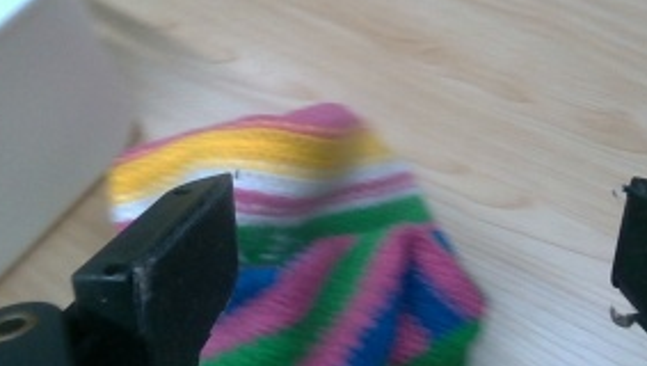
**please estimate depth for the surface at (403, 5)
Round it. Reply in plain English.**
29 centimetres from the camera.

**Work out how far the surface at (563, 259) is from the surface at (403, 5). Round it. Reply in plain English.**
Looks like 17 centimetres.

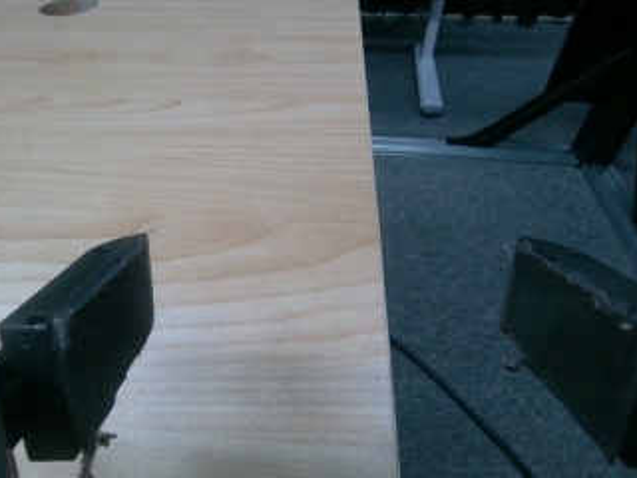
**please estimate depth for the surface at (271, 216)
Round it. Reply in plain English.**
18 centimetres from the camera.

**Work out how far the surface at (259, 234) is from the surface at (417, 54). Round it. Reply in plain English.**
Looks like 163 centimetres.

